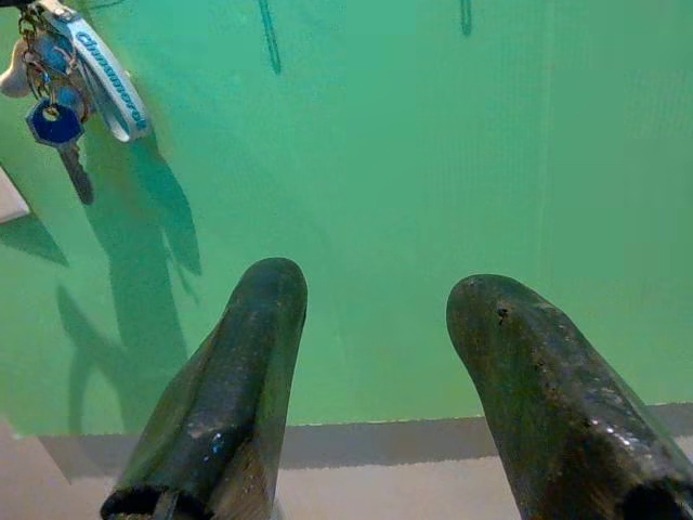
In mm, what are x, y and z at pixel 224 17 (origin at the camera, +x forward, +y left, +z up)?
(215, 57, 118)

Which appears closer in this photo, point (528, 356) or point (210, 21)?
point (528, 356)

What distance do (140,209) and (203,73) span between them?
93mm

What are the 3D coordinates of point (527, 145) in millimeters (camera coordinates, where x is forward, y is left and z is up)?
(228, -99, 58)

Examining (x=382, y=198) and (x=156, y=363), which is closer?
(x=382, y=198)

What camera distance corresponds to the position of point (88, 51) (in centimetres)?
20.0

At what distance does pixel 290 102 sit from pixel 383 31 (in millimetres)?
58

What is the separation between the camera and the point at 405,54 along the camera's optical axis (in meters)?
0.215

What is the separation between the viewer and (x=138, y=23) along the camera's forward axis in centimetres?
22.0

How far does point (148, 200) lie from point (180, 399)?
0.230 m

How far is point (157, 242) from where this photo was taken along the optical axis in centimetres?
27.7

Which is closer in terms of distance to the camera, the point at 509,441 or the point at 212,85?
the point at 509,441

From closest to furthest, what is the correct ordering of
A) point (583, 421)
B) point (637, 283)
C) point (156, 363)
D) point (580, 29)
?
point (583, 421), point (580, 29), point (637, 283), point (156, 363)

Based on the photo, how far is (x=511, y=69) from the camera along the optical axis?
21.3cm

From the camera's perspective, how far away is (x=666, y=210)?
0.776 feet

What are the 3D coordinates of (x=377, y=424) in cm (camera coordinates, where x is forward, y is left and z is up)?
(35.1, -3.0, -13.6)

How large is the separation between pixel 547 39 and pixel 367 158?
0.103 meters

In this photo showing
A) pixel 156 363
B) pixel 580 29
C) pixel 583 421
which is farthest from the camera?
pixel 156 363

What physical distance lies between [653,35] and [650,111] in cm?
3.5

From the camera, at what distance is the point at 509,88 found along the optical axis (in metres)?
0.217

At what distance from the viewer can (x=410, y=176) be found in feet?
0.795

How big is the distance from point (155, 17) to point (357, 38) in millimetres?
102

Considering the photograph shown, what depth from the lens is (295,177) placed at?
9.81 inches
